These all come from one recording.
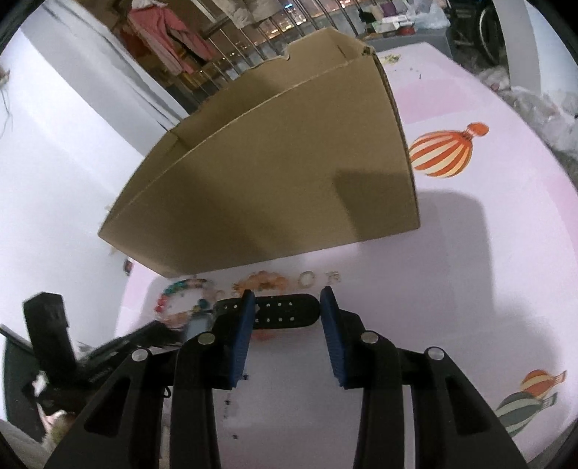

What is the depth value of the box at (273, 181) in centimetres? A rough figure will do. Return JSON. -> {"result_cm": 12}
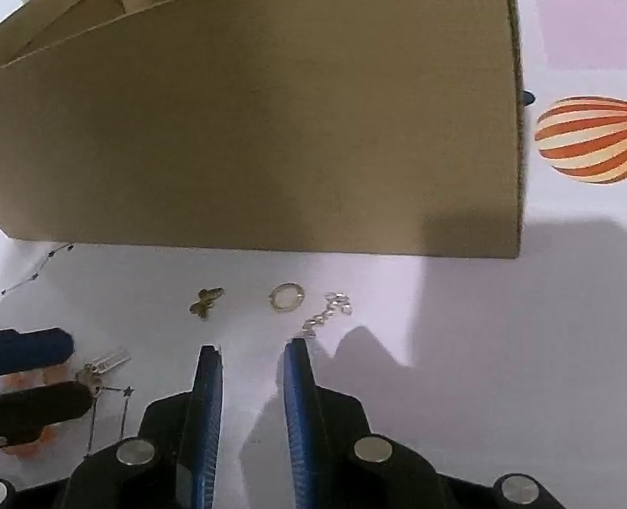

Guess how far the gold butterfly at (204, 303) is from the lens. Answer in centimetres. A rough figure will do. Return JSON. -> {"result_cm": 20}
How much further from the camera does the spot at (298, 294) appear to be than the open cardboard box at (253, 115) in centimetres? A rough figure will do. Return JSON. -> {"result_cm": 4}
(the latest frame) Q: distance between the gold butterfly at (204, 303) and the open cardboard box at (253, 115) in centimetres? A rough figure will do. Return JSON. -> {"result_cm": 9}
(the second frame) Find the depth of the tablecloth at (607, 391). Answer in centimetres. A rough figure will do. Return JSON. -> {"result_cm": 13}
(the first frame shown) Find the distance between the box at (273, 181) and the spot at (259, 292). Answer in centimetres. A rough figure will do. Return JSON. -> {"result_cm": 10}
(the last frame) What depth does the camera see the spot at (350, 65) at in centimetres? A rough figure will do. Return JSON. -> {"result_cm": 12}
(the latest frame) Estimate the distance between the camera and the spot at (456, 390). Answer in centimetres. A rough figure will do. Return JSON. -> {"result_cm": 14}
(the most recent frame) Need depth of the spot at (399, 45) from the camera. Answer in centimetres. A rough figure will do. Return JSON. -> {"result_cm": 11}
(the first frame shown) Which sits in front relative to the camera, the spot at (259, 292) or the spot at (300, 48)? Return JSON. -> {"result": "spot at (259, 292)"}
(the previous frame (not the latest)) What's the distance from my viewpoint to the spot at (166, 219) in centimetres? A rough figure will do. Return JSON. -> {"result_cm": 16}
